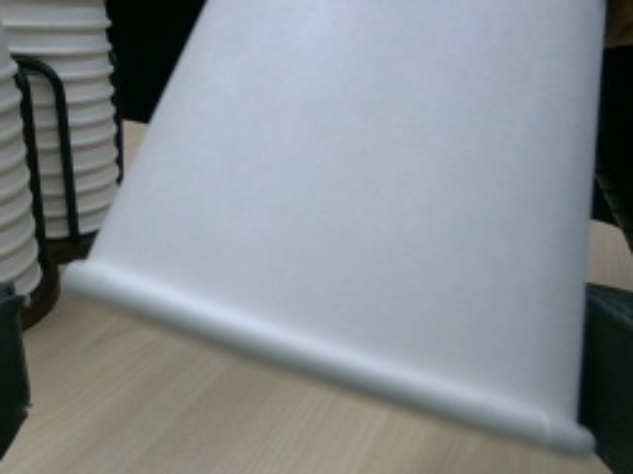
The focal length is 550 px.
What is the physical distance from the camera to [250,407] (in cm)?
24.8

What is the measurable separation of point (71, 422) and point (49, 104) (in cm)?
17.8

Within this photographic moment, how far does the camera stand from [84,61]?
1.010ft

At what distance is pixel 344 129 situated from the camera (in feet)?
0.209

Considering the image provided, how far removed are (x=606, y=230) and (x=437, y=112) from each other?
0.451 m

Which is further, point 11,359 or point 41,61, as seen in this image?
point 41,61

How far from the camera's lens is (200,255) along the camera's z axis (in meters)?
0.060

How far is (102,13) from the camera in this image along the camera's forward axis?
0.316 meters

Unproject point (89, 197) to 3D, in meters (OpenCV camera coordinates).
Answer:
(-0.146, -0.025, 0.339)

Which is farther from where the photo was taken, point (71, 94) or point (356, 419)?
point (71, 94)

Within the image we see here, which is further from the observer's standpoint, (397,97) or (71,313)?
(71,313)

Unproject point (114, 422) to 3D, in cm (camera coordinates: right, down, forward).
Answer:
(-8.9, 8.2, 22.9)

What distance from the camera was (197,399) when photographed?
247mm

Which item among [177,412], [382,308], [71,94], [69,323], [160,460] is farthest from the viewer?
[71,94]

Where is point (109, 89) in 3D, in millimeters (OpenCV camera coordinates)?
(-130, -93, 334)

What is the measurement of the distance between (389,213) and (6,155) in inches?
9.76

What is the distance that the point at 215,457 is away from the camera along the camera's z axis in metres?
0.220

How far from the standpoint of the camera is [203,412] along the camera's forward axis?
0.241 m

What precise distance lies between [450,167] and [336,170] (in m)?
0.013

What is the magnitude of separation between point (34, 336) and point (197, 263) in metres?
0.255

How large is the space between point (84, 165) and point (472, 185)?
31.2cm

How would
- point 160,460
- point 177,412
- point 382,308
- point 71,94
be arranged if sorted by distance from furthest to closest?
point 71,94, point 177,412, point 160,460, point 382,308

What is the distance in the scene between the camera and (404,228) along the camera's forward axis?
62mm
